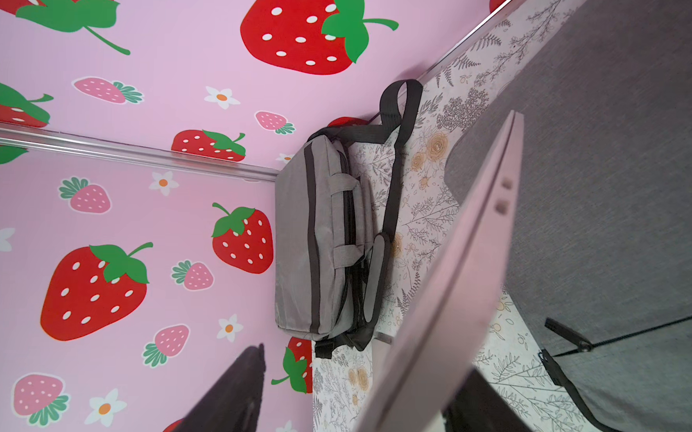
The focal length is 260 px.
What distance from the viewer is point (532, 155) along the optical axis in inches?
10.12

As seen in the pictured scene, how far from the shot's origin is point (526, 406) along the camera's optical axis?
0.281 m

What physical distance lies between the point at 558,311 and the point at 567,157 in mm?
128

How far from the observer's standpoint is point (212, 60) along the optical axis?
42.4cm

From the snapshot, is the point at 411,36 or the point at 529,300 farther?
the point at 411,36

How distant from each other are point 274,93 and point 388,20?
0.241 m

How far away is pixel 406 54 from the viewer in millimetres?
423

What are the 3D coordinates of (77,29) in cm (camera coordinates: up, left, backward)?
(23.9, 36.9, -36.1)

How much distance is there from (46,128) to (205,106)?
14.24 inches

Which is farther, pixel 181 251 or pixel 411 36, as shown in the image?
pixel 181 251

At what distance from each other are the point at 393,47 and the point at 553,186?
30.2 cm

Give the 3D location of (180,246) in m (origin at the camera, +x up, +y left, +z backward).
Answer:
(-0.073, 0.423, -0.678)

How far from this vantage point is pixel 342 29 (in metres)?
0.380

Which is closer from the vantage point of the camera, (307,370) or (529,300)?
(529,300)

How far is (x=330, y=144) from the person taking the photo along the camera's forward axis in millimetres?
576

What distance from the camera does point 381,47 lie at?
0.410 meters

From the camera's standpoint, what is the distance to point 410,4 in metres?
0.346

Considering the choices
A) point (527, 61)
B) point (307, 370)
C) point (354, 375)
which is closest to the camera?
point (527, 61)

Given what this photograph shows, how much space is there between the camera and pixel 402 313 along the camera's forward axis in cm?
44.3

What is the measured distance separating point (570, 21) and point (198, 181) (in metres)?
0.789

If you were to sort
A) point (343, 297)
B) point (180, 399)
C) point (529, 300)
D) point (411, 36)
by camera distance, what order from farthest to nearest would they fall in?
1. point (180, 399)
2. point (343, 297)
3. point (411, 36)
4. point (529, 300)

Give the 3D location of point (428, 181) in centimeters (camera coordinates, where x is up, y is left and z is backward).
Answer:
(5.2, -13.0, -41.5)
